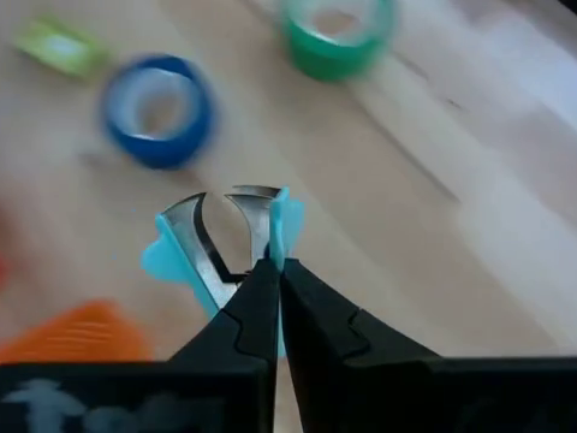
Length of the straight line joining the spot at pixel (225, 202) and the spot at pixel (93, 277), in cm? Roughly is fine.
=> 9
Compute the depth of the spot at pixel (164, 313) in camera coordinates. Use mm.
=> 210
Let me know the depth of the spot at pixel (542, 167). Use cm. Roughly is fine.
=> 23
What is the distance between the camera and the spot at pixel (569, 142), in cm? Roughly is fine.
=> 23
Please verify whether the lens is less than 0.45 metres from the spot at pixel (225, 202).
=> yes
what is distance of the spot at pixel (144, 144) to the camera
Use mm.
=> 209
